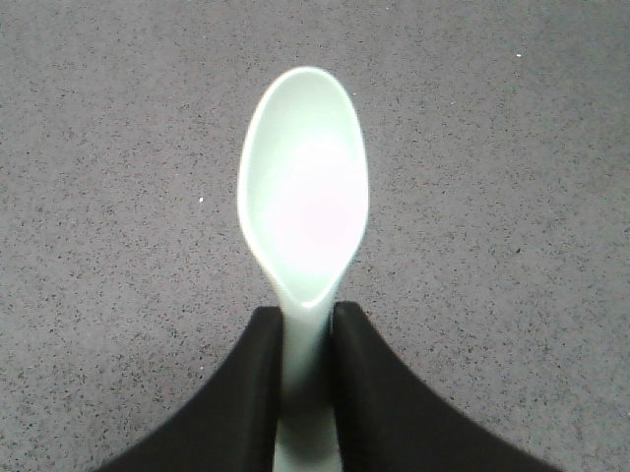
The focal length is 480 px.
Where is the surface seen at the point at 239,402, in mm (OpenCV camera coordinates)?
(-10, 29, 76)

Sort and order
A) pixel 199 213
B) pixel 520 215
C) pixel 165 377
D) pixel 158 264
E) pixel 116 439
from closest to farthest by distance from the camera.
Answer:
1. pixel 116 439
2. pixel 165 377
3. pixel 158 264
4. pixel 199 213
5. pixel 520 215

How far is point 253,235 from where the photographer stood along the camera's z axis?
11.8 centimetres

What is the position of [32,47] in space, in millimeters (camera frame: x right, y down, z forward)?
(-306, -188, 550)

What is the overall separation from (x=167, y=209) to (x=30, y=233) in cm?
11.9

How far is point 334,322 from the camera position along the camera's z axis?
0.108 meters

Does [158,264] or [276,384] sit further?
[158,264]

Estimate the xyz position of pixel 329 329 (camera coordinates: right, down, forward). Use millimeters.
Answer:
(6, 28, 118)

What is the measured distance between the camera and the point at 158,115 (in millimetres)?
516

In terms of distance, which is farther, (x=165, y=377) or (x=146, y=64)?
(x=146, y=64)

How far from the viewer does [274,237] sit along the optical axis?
11.9cm

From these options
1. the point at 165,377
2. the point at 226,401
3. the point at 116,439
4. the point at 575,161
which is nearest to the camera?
the point at 226,401

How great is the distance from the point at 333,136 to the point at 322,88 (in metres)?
0.013

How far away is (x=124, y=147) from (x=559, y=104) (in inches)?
19.40

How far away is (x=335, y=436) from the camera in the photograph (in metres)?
0.121

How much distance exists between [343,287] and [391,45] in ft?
1.097

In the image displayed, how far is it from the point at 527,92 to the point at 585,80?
86 mm

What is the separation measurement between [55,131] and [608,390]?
0.561m

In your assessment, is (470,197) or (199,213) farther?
(470,197)

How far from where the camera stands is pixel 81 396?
36.9 cm

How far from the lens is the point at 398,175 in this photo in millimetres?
504

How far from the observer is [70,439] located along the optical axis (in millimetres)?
354

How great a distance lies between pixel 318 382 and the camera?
0.386 ft
